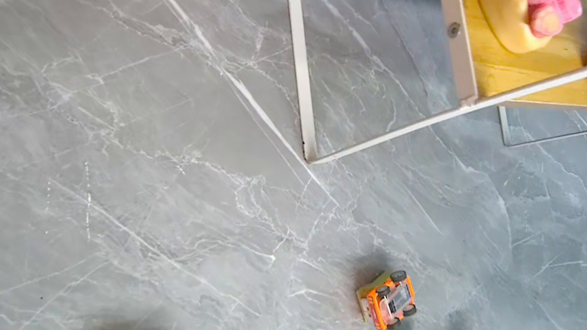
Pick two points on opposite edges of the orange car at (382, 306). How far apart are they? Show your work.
Physical span ≈ 4.5 cm
Edge pixels: (364, 319), (412, 287)
Span in the image = sqrt((412 - 364)^2 + (319 - 287)^2) = 58 px
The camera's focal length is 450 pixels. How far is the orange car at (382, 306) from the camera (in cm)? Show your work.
Distance from the camera = focal length * physical span / span in the image = 450 * 4.5 / 58 = 34.9 cm
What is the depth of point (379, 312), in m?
0.329
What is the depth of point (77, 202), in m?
0.254
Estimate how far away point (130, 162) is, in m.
0.275
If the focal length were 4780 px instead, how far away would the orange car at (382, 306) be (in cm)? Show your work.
Distance from the camera = focal length * physical span / span in the image = 4780 * 4.5 / 58 = 370.9 cm
